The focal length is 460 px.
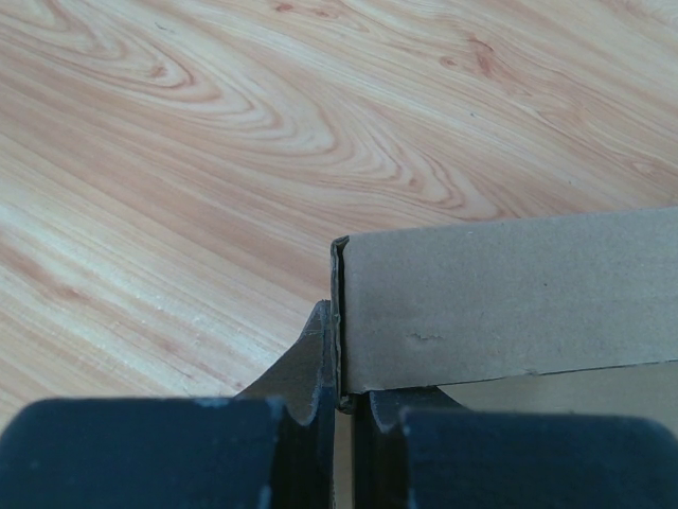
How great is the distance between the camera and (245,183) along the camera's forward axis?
0.759ft

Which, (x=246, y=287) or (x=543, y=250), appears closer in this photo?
(x=543, y=250)

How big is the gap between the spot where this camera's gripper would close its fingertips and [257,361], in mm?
78

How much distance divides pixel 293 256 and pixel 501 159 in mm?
117

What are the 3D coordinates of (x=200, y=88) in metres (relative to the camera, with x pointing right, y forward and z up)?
(-0.073, 0.245, 0.088)

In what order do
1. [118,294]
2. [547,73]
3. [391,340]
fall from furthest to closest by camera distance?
[547,73]
[118,294]
[391,340]

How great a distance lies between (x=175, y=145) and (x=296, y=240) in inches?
3.18

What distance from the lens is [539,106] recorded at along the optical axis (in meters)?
0.241

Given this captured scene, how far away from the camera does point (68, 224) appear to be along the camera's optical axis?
226mm

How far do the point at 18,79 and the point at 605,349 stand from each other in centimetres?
29.6

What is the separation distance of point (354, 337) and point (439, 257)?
24 millimetres

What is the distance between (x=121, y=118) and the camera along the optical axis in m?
0.240

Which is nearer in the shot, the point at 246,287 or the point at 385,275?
the point at 385,275

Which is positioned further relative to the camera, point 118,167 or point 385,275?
point 118,167

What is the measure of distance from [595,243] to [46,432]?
9.2cm

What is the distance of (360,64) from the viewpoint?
248 millimetres

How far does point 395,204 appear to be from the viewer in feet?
0.748

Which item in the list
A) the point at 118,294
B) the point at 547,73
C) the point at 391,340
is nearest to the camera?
the point at 391,340

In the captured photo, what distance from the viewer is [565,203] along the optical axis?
0.228m

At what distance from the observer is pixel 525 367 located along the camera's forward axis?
83 millimetres

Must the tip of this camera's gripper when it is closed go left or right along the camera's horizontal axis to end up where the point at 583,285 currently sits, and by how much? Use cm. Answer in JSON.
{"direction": "right", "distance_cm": 4.4}

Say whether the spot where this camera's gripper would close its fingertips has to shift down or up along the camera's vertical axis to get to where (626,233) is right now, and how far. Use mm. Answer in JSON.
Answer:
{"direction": "up", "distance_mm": 23}

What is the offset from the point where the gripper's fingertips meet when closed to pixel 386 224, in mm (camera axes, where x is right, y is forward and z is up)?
(21, 76, 34)

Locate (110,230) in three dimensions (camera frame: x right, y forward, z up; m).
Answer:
(-0.112, 0.226, 0.012)

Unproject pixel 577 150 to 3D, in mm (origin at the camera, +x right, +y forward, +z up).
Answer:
(125, 235, 54)

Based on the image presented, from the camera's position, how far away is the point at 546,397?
7.92 inches

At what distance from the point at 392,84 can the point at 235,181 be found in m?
0.098
